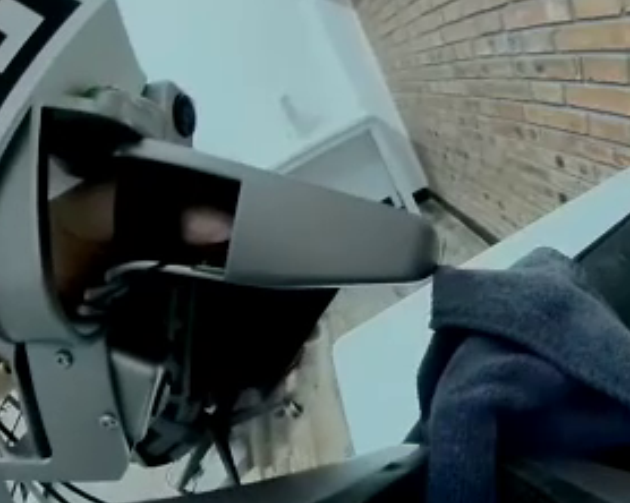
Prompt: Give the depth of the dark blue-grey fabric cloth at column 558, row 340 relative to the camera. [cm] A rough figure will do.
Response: Approximately 8 cm.

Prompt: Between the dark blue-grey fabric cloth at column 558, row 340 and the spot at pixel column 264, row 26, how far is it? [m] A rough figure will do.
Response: Approximately 2.29 m.

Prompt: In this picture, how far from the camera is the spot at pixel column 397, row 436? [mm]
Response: Approximately 246 mm.

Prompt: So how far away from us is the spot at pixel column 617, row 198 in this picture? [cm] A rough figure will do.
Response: Approximately 29 cm.

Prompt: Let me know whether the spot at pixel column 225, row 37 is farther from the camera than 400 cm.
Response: Nope.

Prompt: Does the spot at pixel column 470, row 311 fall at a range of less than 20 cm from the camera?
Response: Yep.

